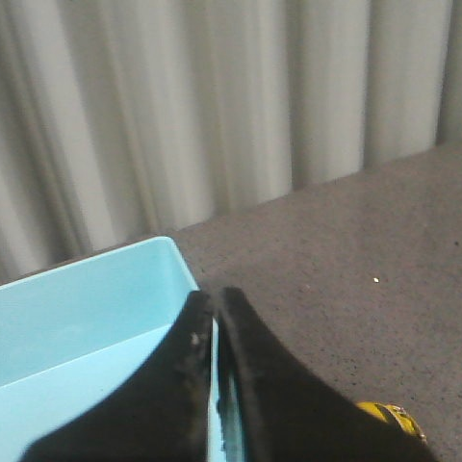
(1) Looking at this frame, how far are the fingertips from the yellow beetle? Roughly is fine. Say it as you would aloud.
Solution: twenty-nine centimetres
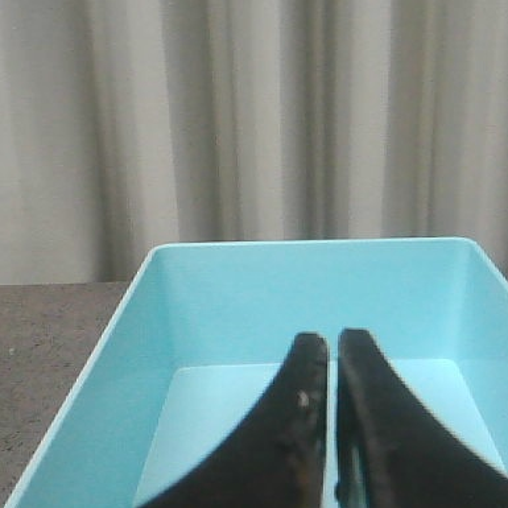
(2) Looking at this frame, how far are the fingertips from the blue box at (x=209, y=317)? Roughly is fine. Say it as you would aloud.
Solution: thirty-nine centimetres
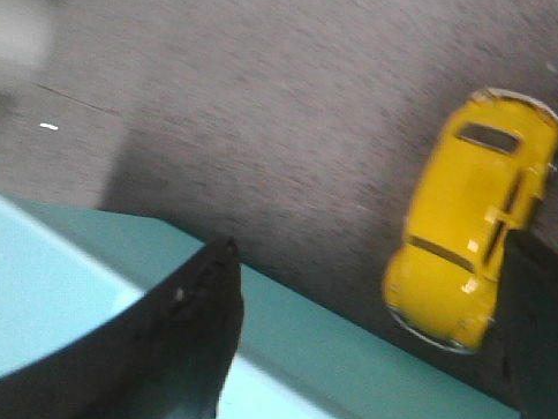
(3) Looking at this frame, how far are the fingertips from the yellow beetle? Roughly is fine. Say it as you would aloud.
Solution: twelve centimetres
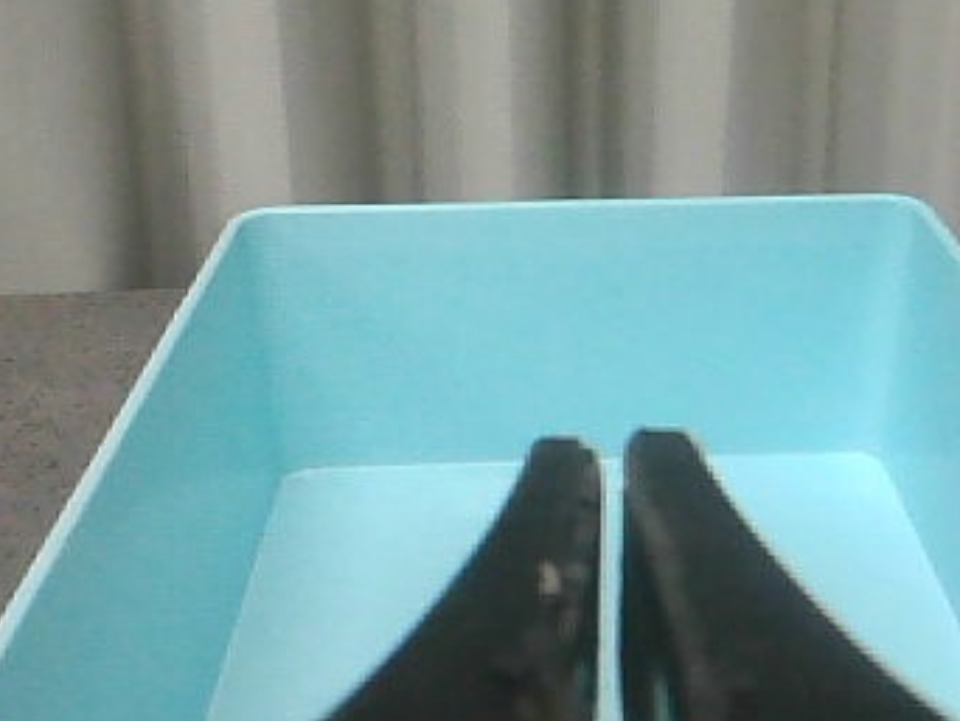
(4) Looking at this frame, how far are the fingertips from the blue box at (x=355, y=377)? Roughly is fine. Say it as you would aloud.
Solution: thirty-nine centimetres
